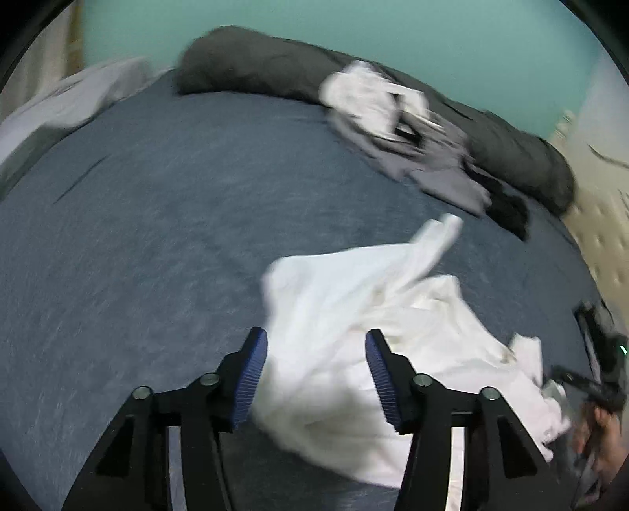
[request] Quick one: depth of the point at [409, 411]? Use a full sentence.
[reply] The estimated depth of the point at [409, 411] from the camera is 6.4 centimetres.
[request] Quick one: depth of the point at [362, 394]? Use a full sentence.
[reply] The estimated depth of the point at [362, 394] from the camera is 19.3 centimetres.
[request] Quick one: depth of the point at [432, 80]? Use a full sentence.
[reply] The estimated depth of the point at [432, 80] from the camera is 71.0 centimetres.
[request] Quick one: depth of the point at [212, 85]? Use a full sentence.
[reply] The estimated depth of the point at [212, 85] from the camera is 54.5 centimetres.
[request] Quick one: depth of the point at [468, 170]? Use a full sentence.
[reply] The estimated depth of the point at [468, 170] from the camera is 51.7 centimetres.
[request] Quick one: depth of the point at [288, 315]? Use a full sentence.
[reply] The estimated depth of the point at [288, 315] from the camera is 22.0 centimetres.
